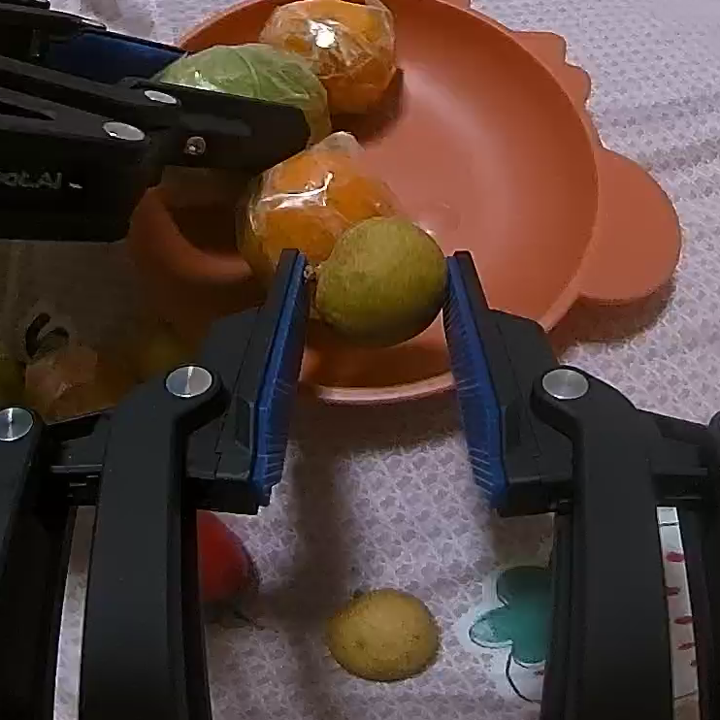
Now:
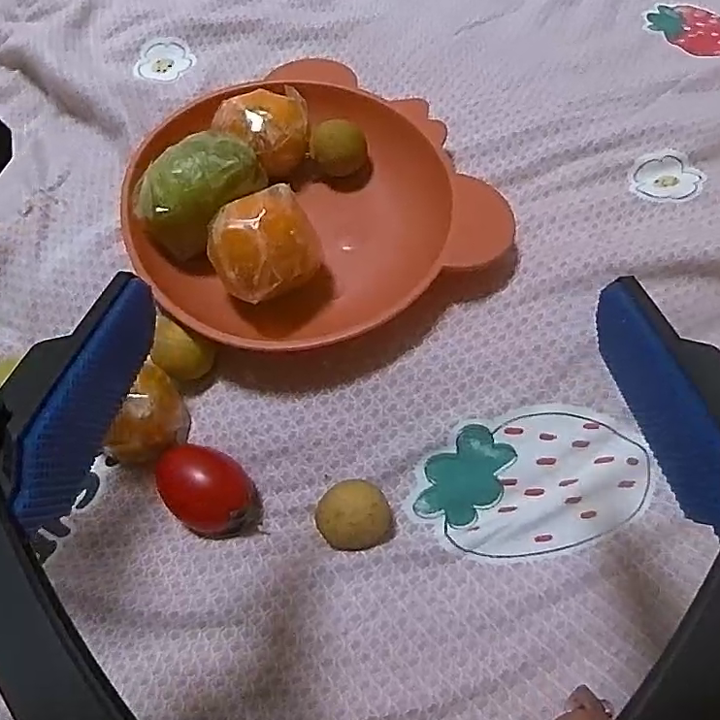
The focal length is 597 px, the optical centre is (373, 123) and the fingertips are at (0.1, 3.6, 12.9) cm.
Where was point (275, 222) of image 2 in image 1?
[350, 192]
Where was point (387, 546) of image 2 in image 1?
[422, 681]
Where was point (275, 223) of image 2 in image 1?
[351, 193]
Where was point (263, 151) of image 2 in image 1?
[333, 76]
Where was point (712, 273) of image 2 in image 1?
out of view
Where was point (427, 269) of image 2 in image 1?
[555, 294]
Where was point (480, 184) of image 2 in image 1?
[635, 171]
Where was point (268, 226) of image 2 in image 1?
[342, 200]
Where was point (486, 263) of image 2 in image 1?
[641, 297]
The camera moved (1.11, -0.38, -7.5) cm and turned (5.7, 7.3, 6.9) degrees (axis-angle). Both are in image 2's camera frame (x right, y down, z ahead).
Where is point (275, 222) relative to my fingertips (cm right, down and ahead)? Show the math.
In image 1: (350, 192)
Lens distortion: small
Corrected for the turn = (350, 192) rotated by (-5.7, -7.3, -6.9) degrees = (285, 261)
Parallax in y = 261 - 222 = 39 px
Pixels from centre = 261 - 123 = 138 px
Depth = (focal length * move down - pixels from centre * move ahead) / parallax = (597 * (-0.38) - 138 * (-7.5)) / 39 = (-226.86 - (-1035)) / 39 = 808.14 / 39 = 20.7 cm
Right of the camera = (x - centre x) * depth / focal length = (275 - 373) * 20.7 / 597 = -3.4 cm
Down from the camera = (y - centre y) * depth / focal length = (222 - 123) * 20.7 / 597 = 3.4 cm
From the fingertips = (right, down, depth) - fingertips = (-3.4, 3.4, 20.7) - (0.1, 3.6, 12.9) = (-3.5, -0.2, 7.8) cm
Would closing now pinch that exact spot? no
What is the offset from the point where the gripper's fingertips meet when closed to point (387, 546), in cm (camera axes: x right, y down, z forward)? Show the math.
In image 1: (422, 681)
Lens distortion: too large to triangulate
Estimated depth ≈ 15.0 cm
Right of the camera ≈ 0.4 cm
Down from the camera ≈ 13.1 cm
From the fingertips = (right, down, depth) - fingertips = (0.4, 13.1, 15.0) - (0.1, 3.6, 12.9) = (0.3, 9.5, 2.1) cm
Would closing now pinch that exact spot? no
